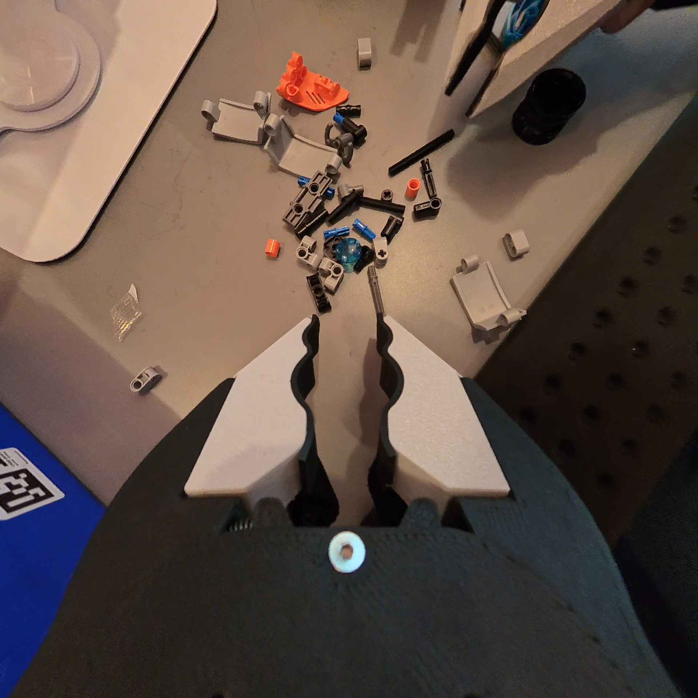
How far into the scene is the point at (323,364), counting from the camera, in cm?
17.6 cm
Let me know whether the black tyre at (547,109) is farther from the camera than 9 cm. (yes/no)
yes
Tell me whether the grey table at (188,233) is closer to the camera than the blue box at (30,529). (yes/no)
no
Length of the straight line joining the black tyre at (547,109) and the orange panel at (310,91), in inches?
5.7 in
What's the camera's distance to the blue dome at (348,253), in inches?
6.8 in
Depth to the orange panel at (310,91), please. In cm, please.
19.1 cm
